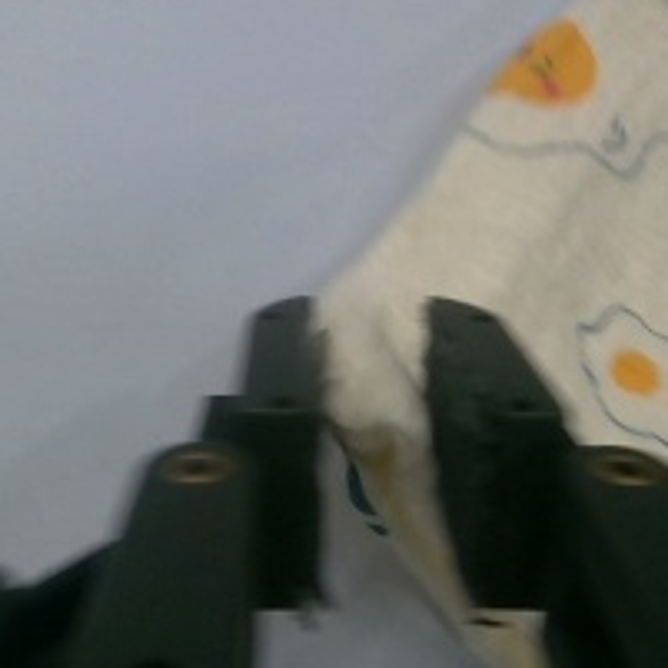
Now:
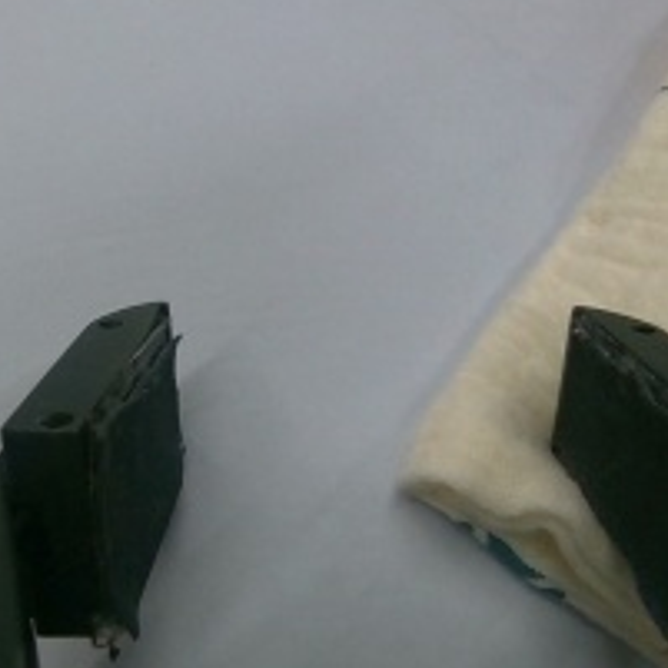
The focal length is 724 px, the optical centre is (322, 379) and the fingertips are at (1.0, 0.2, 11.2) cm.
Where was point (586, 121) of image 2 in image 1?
[399, 169]
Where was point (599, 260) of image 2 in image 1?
[412, 268]
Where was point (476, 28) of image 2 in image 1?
[316, 91]
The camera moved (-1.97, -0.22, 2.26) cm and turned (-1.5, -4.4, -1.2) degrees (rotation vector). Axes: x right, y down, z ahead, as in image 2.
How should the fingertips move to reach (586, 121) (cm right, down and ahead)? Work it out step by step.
In image 1: (399, 169)
Lens distortion: small
With the camera's turn undone = (399, 169) rotated by (1.5, 4.4, 1.2) degrees = (461, 148)
Parallax in x = 461 - 586 = -125 px
Pixels from centre = 461 - 322 = 139 px
Depth = (focal length * move right - pixels from centre * move ahead) / parallax = (724 * (-1.97) - 139 * 2.26) / (-125) = (-1426.28 - 314.14) / (-125) = -1740.42 / (-125) = 13.9 cm
Right of the camera = (x - centre x) * depth / focal length = (586 - 322) * 13.9 / 724 = 5.1 cm
Down from the camera = (y - centre y) * depth / focal length = (121 - 379) * 13.9 / 724 = -5.0 cm
From the fingertips = (right, down, depth) - fingertips = (5.1, -5.0, 13.9) - (1.0, 0.2, 11.2) = (4.1, -5.2, 2.7) cm
Between the fingers? no
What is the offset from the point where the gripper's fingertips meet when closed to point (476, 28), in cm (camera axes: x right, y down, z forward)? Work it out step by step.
In image 1: (316, 91)
Lens distortion: small
With the camera's turn undone = (316, 91) rotated by (1.5, 4.4, 1.2) degrees = (378, 69)
Parallax in x = 378 - 476 = -98 px
Pixels from centre = 378 - 322 = 56 px
Depth = (focal length * move right - pixels from centre * move ahead) / parallax = (724 * (-1.97) - 56 * 2.26) / (-98) = (-1426.28 - 126.56) / (-98) = -1552.84 / (-98) = 15.8 cm
Right of the camera = (x - centre x) * depth / focal length = (476 - 322) * 15.8 / 724 = 3.4 cm
Down from the camera = (y - centre y) * depth / focal length = (28 - 379) * 15.8 / 724 = -7.7 cm
From the fingertips = (right, down, depth) - fingertips = (3.4, -7.7, 15.8) - (1.0, 0.2, 11.2) = (2.4, -7.9, 4.6) cm
Between the fingers? no
